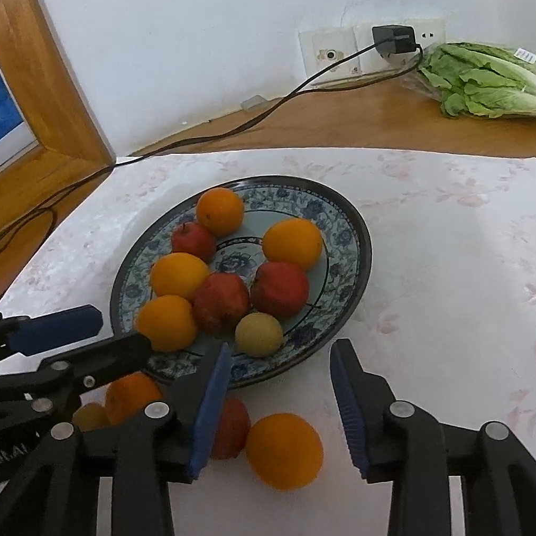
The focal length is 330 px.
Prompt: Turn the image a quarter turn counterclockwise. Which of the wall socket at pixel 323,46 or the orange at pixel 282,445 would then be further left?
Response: the wall socket

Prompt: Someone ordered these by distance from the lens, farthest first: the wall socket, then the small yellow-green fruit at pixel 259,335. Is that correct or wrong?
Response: correct

